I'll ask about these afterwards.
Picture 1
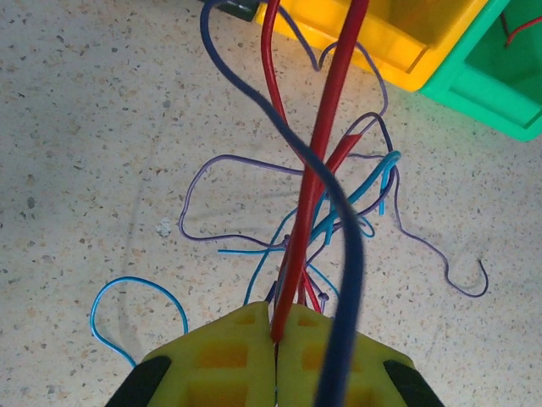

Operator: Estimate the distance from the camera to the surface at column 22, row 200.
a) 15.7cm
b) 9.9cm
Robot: a) 15.7cm
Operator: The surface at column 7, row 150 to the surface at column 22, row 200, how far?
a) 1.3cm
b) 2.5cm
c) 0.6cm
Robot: b) 2.5cm
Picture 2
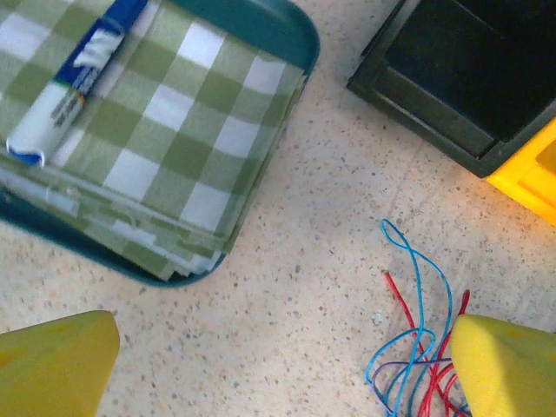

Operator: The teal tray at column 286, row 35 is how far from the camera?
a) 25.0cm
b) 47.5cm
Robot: a) 25.0cm
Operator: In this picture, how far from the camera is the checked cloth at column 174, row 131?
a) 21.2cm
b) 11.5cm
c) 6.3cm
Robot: a) 21.2cm
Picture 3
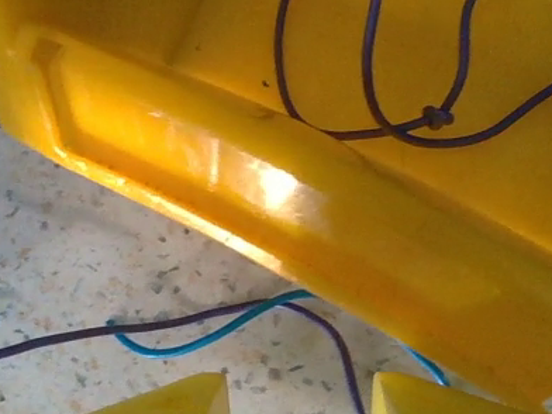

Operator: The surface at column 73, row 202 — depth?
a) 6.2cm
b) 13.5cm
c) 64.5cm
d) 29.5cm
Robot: b) 13.5cm
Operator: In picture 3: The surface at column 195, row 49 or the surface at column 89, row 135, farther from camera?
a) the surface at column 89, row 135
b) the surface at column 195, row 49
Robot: b) the surface at column 195, row 49
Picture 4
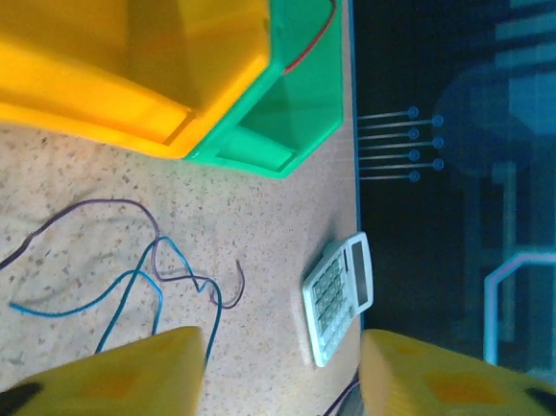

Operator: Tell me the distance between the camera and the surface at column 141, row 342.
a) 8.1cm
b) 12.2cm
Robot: a) 8.1cm
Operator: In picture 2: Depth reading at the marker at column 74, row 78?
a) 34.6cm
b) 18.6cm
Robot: b) 18.6cm
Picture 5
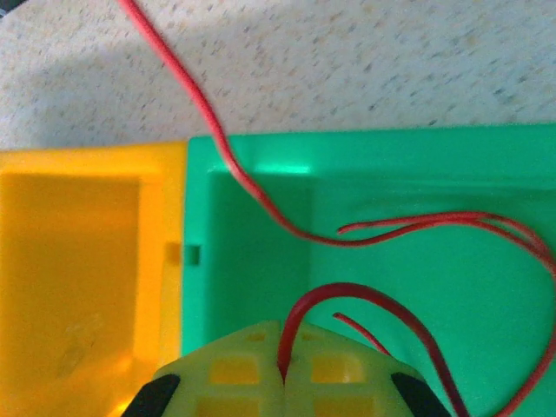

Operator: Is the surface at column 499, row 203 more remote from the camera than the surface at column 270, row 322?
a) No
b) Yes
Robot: b) Yes
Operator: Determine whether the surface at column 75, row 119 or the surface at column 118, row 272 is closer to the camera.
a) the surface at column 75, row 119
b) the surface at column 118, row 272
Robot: b) the surface at column 118, row 272
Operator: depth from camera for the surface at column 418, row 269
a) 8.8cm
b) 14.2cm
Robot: b) 14.2cm
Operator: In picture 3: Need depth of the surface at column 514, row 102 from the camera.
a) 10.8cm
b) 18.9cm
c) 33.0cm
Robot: a) 10.8cm
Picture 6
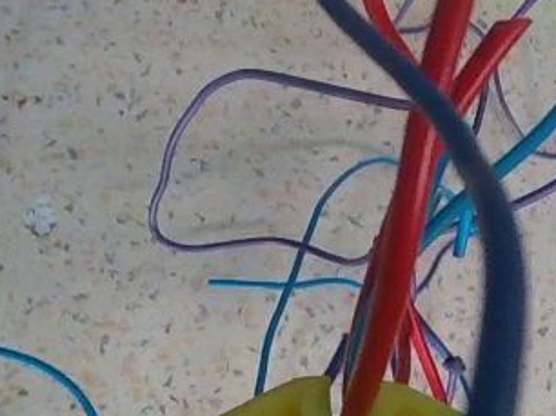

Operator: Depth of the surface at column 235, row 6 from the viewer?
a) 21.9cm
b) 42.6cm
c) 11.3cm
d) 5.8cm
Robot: a) 21.9cm
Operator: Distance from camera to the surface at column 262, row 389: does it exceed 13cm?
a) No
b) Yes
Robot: b) Yes
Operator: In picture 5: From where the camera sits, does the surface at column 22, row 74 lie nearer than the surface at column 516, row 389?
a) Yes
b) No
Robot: b) No
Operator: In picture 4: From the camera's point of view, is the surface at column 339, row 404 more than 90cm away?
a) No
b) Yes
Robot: a) No
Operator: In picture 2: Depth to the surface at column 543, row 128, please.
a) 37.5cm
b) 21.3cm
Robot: b) 21.3cm
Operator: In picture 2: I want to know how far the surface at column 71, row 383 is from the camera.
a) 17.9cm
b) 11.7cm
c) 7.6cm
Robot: c) 7.6cm
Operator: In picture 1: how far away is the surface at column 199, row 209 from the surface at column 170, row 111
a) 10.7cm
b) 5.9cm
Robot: b) 5.9cm
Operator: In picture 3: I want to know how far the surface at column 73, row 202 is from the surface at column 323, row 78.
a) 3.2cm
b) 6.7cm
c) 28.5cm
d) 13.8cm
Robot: b) 6.7cm
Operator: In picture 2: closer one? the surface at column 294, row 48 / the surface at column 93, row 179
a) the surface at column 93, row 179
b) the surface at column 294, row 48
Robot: a) the surface at column 93, row 179
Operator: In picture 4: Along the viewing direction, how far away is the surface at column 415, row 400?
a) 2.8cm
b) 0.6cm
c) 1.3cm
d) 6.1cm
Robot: d) 6.1cm
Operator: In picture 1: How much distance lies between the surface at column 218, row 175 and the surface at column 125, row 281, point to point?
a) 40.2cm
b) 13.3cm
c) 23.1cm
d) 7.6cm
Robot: d) 7.6cm
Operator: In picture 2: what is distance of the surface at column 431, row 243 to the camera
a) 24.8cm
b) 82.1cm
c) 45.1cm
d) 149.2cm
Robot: a) 24.8cm
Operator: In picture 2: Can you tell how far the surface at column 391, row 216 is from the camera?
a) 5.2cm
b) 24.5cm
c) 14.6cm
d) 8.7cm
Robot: b) 24.5cm
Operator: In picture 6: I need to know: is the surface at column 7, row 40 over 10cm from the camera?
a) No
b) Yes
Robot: b) Yes
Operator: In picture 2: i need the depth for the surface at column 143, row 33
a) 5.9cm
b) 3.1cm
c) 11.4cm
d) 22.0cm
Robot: d) 22.0cm
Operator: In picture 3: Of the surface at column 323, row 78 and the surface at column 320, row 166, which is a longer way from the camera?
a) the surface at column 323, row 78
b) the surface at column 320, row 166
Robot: a) the surface at column 323, row 78
